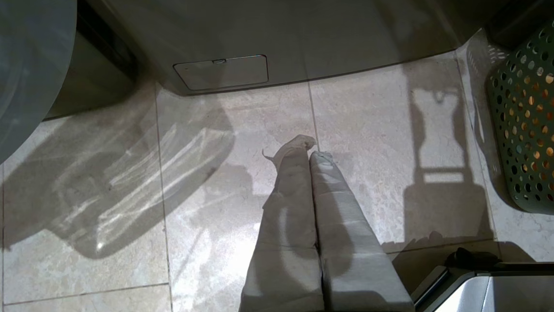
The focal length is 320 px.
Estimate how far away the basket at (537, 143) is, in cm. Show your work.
Real span ~ 30.4 cm
Edges: (537, 30), (537, 213)
Apparent span = 213 - 30 = 183 px
Depth = focal length * real span / apparent span = 320 * 30.4 / 183 = 53.2 cm
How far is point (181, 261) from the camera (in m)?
0.592
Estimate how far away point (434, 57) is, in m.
0.664
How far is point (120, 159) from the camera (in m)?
0.623
